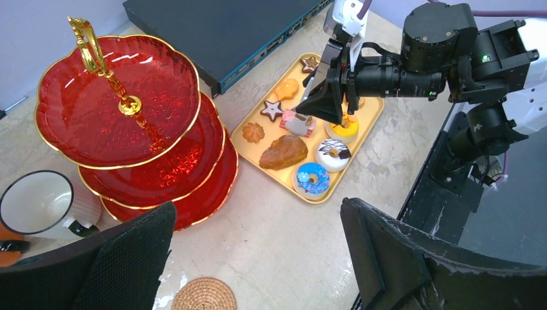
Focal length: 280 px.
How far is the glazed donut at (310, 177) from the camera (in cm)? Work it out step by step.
Actual size ~ 6.6 cm
Edges: (295, 173), (328, 188)
Apparent size = sqrt((328 - 295)**2 + (188 - 173)**2) = 36 px
Distance from the camera = focal length * actual size / apparent size = 280 * 6.6 / 36 = 51.3 cm
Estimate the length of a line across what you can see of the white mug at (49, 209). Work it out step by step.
Actual size ~ 9.1 cm
Edges: (47, 237), (54, 171)
Apparent size = sqrt((54 - 47)**2 + (237 - 171)**2) = 66 px
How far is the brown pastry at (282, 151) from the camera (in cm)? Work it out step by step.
Actual size ~ 9.4 cm
Edges: (259, 161), (305, 143)
Apparent size = sqrt((305 - 259)**2 + (161 - 143)**2) = 49 px
Distance from the camera = focal length * actual size / apparent size = 280 * 9.4 / 49 = 53.7 cm
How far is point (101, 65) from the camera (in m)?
0.238
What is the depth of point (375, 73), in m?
0.359
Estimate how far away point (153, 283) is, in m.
0.117
